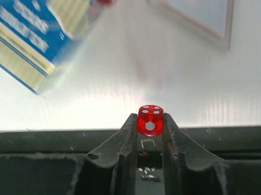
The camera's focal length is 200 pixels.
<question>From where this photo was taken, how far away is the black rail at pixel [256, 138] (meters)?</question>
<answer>The camera is 0.18 m from the black rail at pixel [256, 138].</answer>
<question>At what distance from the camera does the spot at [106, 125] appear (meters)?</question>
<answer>Roughly 0.19 m from the viewpoint.</answer>
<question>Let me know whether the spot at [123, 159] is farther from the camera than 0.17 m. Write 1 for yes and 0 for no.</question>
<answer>0</answer>
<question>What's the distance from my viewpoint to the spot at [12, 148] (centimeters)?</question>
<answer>Close to 23 cm.</answer>
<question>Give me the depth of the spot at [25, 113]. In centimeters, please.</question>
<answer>Approximately 21 cm.</answer>
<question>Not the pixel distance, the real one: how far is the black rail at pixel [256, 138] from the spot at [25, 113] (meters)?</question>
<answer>Somewhere around 0.22 m.</answer>
